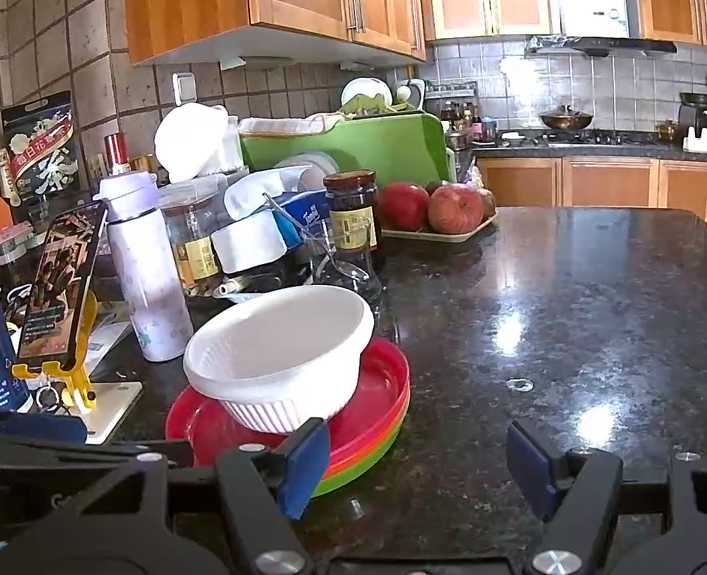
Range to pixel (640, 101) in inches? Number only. 103.7
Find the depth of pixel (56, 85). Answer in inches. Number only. 36.9
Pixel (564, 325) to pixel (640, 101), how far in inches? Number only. 122.8
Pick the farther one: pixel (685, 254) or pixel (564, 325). pixel (685, 254)
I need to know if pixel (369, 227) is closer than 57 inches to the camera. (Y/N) Y
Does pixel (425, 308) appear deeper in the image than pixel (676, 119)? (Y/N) N
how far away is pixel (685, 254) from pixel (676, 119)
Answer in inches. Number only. 116.3
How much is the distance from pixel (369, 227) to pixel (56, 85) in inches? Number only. 38.0
